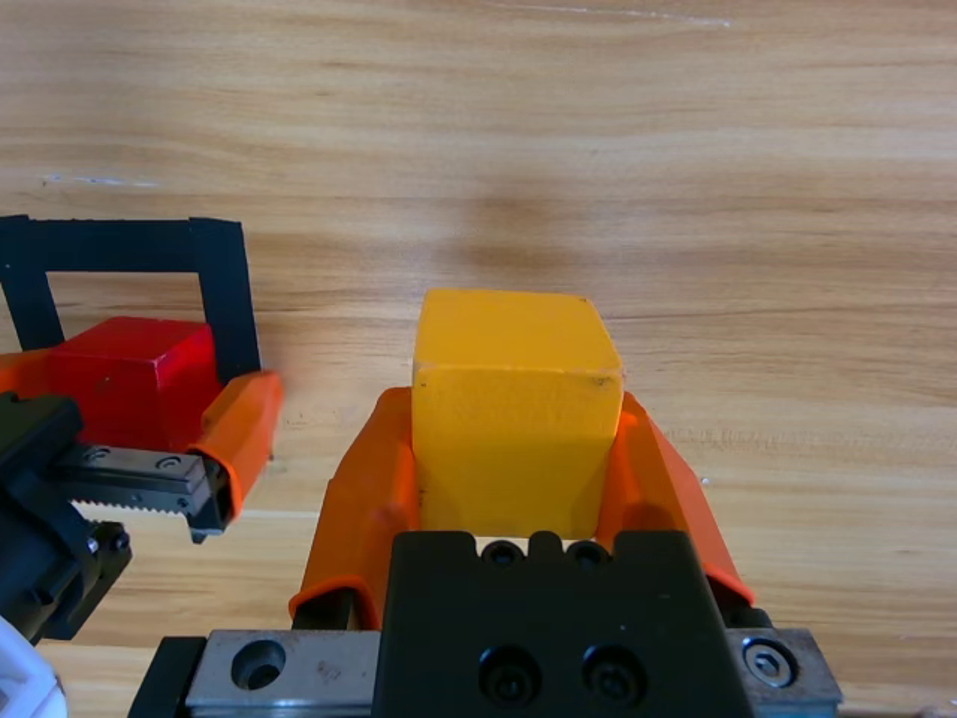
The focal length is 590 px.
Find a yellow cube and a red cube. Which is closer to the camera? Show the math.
Yellow cube: pixel (516, 373), depth ~ 11.0 cm
Red cube: pixel (141, 377), depth ~ 19.8 cm
Depths: 11.0 < 19.8
Closer to the camera: yellow cube
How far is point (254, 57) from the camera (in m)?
0.194
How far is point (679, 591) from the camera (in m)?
0.074
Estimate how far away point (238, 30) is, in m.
0.191
